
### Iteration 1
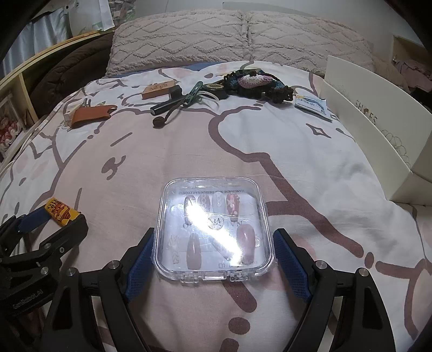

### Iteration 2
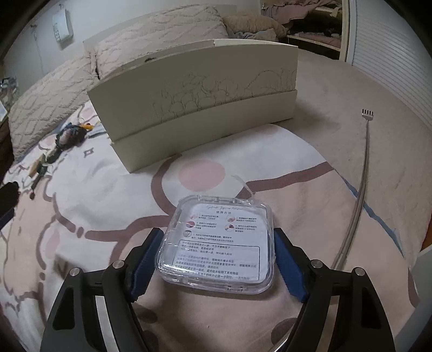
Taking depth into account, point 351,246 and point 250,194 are 10 cm apart.
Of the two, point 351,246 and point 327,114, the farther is point 327,114.
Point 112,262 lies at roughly 11 cm from the camera.
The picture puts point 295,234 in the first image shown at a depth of 10 cm.
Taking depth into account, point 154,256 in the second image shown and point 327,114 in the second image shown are 34 cm apart.
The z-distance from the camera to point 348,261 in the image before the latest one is 8 cm.
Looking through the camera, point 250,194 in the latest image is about 14 cm away.
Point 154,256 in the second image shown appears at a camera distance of 9 cm.
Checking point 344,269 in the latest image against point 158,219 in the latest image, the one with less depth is point 344,269 in the latest image.
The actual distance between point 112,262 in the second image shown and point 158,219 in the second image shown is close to 6 cm.
